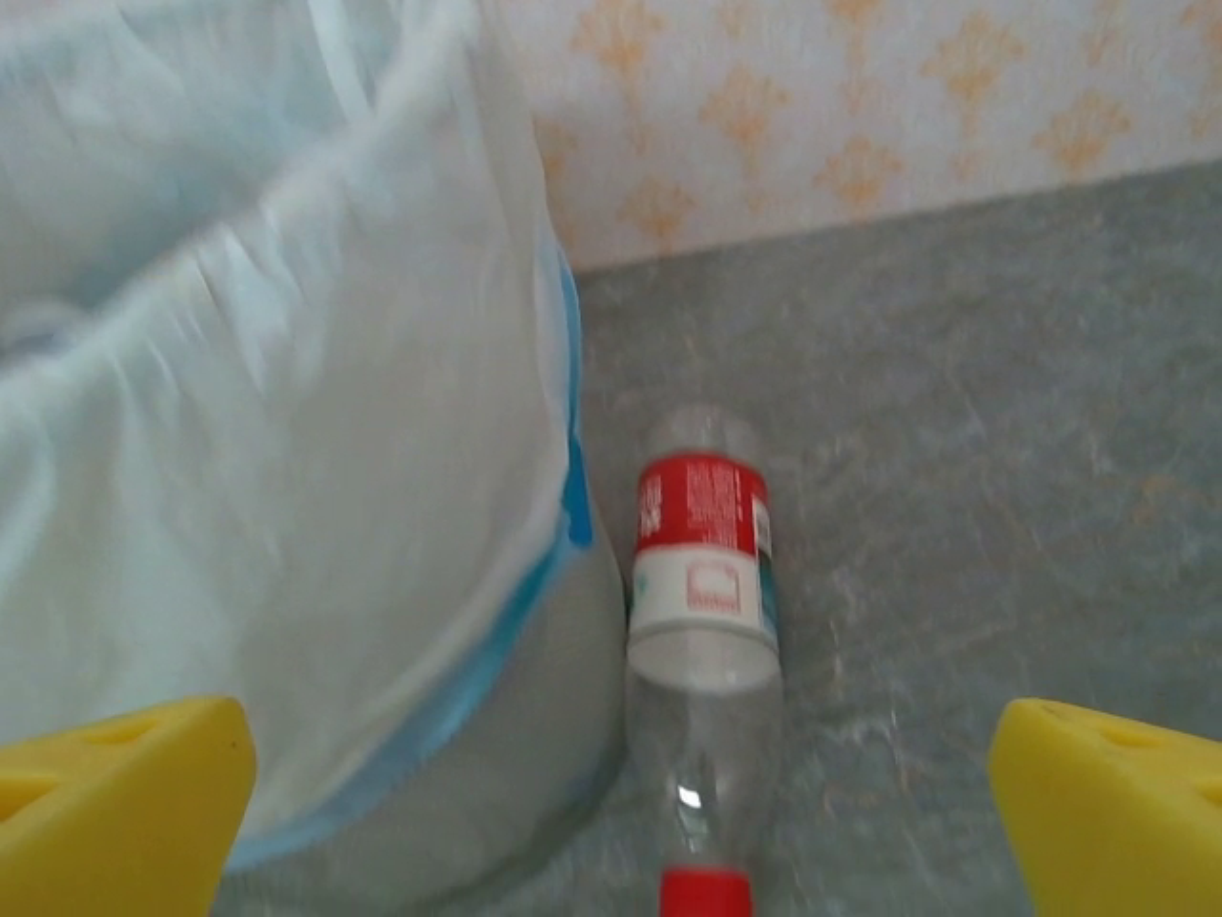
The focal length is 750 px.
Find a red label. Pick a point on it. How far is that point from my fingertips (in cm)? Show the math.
Where the fingertips would meet: pixel (621, 733), depth ≈ 9.3 cm
Red label: pixel (697, 497), depth ≈ 33.2 cm
Forward = object depth - fingertip depth = 33.2 - 9.3 = 23.9 cm
Right of the fingertips ≈ 3.5 cm
Down from the fingertips ≈ -1.5 cm
Straight-line distance = sqrt(forward^2 + right^2 + down^2) = sqrt(23.9^2 + 3.5^2 + (-1.5)^2) = 24.2 cm
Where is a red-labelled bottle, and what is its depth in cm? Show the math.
Pixel: (707, 698)
Opposite edges: (629, 661), (778, 661)
Size in pixels = 778 - 629 = 149 px
True size ≈ 5.9 cm
Distance from the camera = focal length * true size / size in pixels = 750 * 5.9 / 149 = 29.7 cm
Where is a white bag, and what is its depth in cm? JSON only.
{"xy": [294, 478], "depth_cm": 11.3}
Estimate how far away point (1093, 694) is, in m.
0.299
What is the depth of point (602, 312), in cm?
54.4
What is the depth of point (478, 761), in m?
0.227
